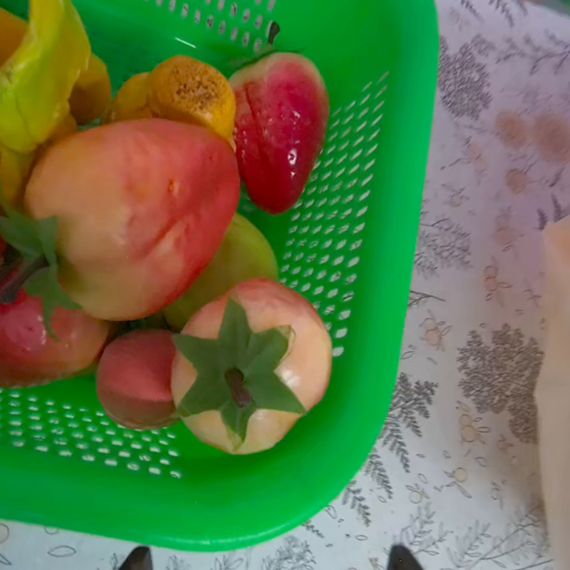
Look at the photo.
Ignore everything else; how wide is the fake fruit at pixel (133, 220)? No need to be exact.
7 cm.
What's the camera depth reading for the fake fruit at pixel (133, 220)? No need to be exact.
13 cm.
